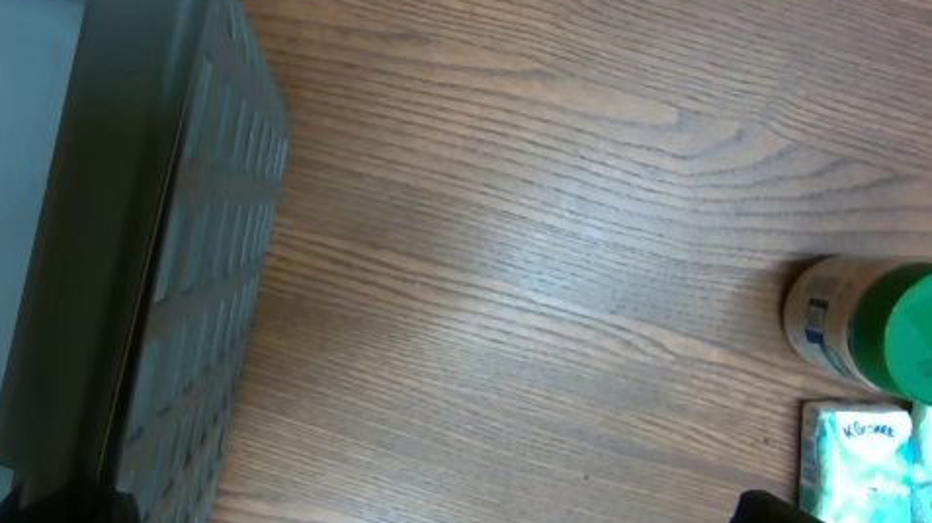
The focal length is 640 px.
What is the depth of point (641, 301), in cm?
37.2
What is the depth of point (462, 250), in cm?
37.0
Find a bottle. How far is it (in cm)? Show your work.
Location: (911, 326)
Edges: (894, 395), (916, 263)
Size in pixels = sqrt((916 - 894)^2 + (395 - 263)^2) = 134 px
Real size ≈ 6.3 cm
Distance = focal length * real size / size in pixels = 640 * 6.3 / 134 = 30.1 cm
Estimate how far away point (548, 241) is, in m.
0.369
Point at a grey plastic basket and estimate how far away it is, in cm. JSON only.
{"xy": [20, 153], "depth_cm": 35.2}
